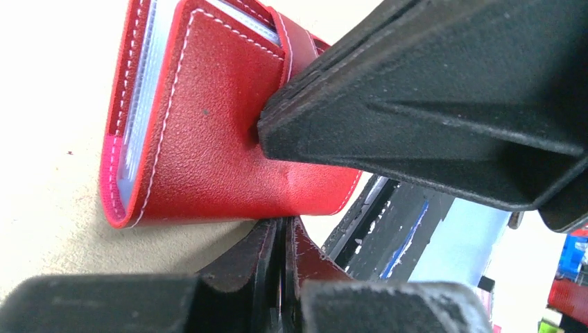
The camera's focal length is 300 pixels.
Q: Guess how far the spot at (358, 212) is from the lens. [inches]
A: 8.7
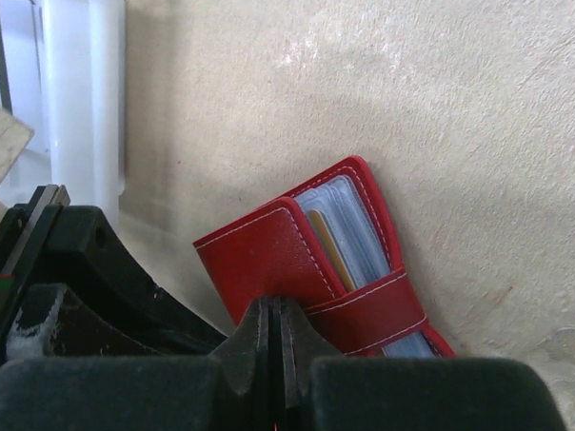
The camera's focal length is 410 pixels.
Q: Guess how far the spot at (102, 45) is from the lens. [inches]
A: 6.7
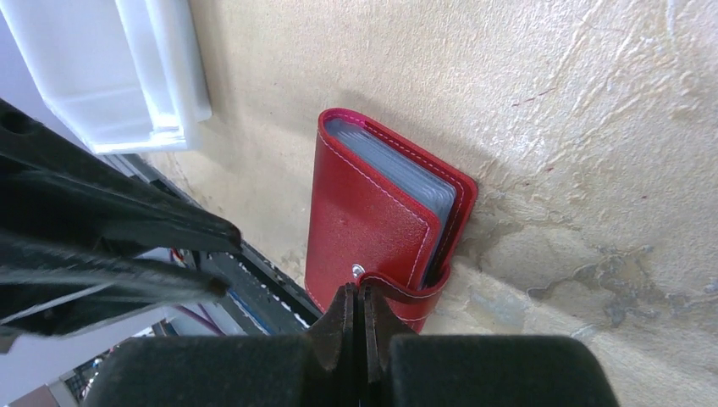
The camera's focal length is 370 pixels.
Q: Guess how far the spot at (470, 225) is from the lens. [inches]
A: 5.7
